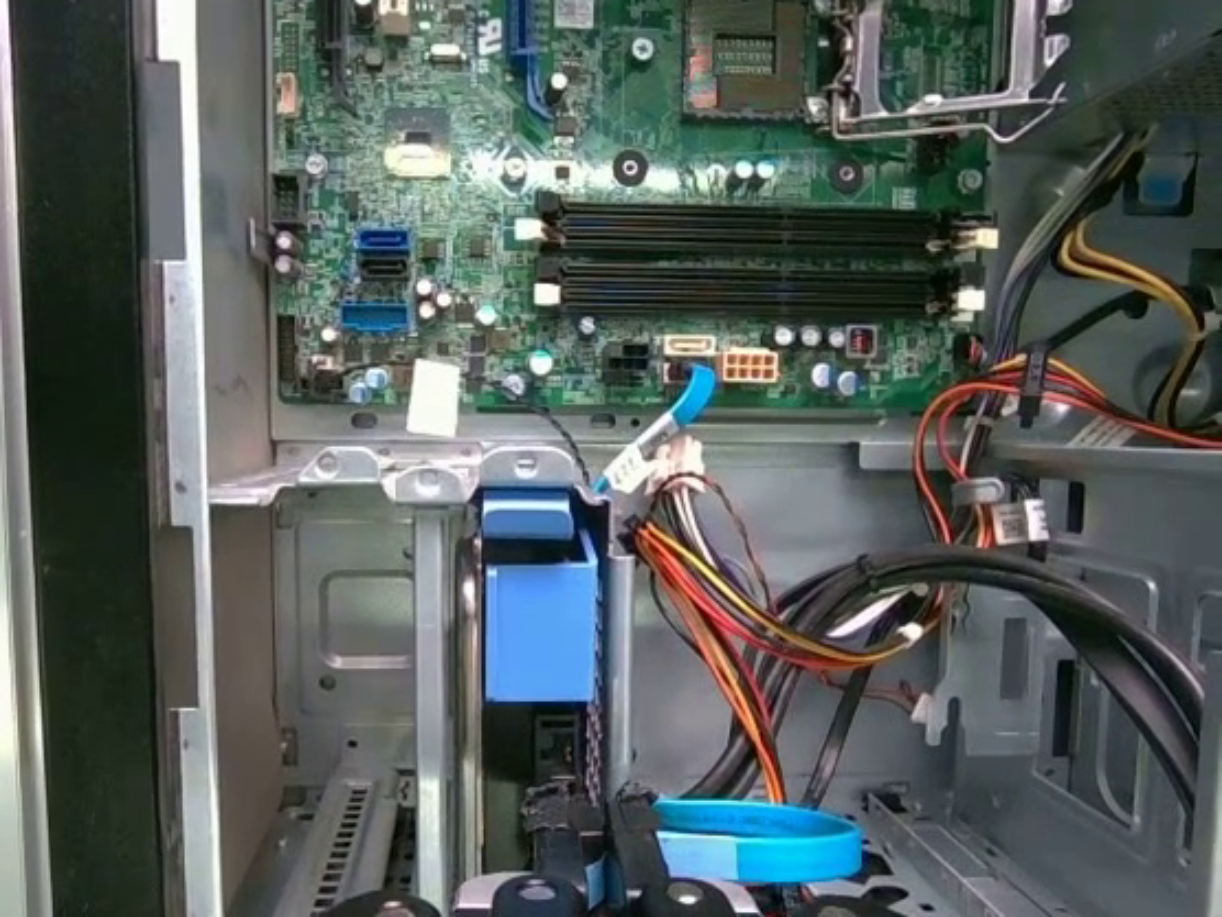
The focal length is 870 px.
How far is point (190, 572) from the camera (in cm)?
15.4
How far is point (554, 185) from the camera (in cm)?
29.9
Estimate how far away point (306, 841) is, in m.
0.271
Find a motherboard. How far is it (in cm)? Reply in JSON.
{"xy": [570, 185], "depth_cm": 29.9}
